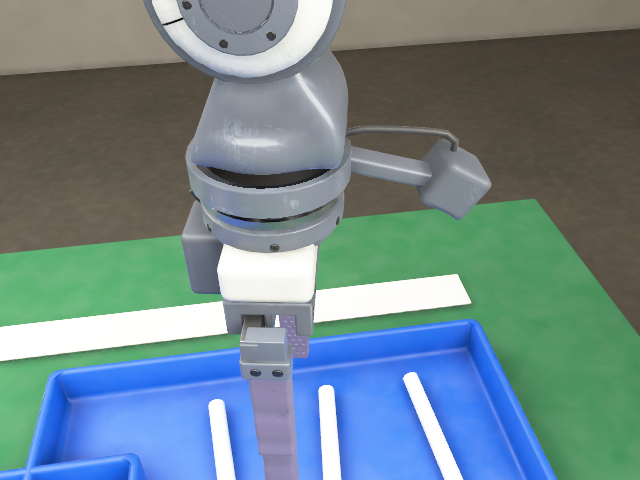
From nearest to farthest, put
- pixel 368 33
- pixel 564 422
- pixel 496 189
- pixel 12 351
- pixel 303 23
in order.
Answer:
pixel 303 23 → pixel 564 422 → pixel 12 351 → pixel 496 189 → pixel 368 33

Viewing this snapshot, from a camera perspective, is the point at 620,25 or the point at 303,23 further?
the point at 620,25

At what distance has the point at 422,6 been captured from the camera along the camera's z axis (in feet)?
11.063

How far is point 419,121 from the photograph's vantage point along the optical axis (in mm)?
2767

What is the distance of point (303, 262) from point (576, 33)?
3.902 m

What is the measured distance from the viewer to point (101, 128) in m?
2.766

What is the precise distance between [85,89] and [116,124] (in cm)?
47.0

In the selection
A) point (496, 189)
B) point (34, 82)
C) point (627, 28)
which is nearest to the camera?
point (496, 189)

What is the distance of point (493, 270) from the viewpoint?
2.873 feet

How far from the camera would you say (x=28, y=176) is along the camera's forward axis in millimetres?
2453

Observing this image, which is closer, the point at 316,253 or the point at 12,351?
the point at 316,253

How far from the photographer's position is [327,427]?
2.107ft

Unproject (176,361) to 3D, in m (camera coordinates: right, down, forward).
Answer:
(-0.163, 0.138, 0.685)

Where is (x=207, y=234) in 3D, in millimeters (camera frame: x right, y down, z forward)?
(-50, -2, 269)

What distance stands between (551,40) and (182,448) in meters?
3.533

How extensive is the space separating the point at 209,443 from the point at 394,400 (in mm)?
211

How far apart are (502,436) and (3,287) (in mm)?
700

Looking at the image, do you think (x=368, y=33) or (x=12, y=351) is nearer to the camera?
(x=12, y=351)

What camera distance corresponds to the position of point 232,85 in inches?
8.29

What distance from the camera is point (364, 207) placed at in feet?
7.359

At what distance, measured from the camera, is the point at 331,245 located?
927 millimetres

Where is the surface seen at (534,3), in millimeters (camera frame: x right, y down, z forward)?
(1230, -1356, 3458)

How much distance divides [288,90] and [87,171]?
8.087 ft
